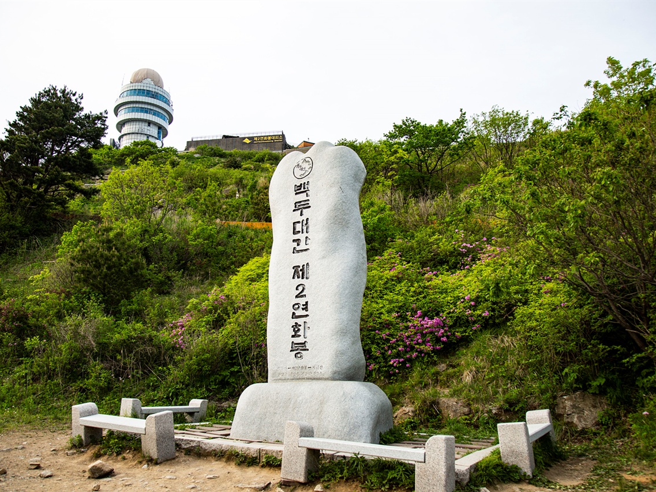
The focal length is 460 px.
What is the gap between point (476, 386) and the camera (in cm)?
652

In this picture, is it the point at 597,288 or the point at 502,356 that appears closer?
the point at 597,288

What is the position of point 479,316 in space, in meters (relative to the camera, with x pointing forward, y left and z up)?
(7.69, -2.48, -1.16)

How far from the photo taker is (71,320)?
9.15 meters

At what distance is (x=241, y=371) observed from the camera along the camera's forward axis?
27.4 ft

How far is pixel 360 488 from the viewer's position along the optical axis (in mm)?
3509

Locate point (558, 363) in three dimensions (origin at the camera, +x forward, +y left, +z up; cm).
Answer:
(609, -299, -152)

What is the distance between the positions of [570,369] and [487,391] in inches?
43.0

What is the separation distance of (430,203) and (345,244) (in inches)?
346

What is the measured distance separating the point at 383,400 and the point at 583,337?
2892mm

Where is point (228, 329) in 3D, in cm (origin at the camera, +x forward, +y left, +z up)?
(840, 181, -152)

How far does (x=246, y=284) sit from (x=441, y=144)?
11665 millimetres

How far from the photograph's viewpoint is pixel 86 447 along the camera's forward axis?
5.06 meters

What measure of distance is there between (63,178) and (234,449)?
16253 millimetres

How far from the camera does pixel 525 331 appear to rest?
261 inches

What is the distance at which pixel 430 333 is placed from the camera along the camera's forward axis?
7.76m

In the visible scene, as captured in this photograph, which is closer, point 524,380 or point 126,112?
point 524,380

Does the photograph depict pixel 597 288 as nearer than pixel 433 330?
Yes

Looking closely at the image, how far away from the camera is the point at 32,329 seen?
10.1 metres

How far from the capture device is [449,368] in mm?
7217

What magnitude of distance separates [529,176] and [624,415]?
2970 mm

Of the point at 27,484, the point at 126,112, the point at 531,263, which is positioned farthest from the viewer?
the point at 126,112

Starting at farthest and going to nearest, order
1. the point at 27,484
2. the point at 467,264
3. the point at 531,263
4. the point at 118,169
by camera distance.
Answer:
the point at 118,169 > the point at 467,264 > the point at 531,263 > the point at 27,484
